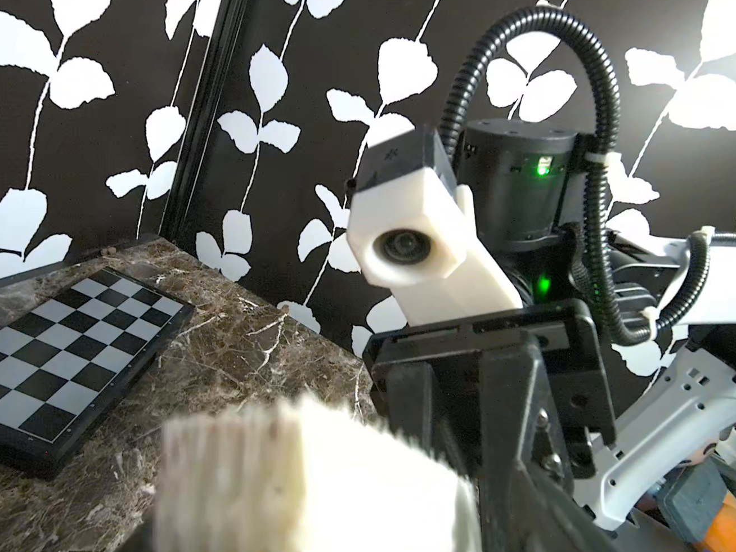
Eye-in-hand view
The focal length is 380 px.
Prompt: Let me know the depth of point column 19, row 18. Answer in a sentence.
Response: Its depth is about 40 centimeters.

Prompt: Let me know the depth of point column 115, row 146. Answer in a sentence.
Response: Its depth is about 60 centimeters.

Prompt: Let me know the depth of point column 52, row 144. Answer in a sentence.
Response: Its depth is about 50 centimeters.

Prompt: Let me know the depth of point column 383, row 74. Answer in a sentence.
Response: Its depth is about 65 centimeters.

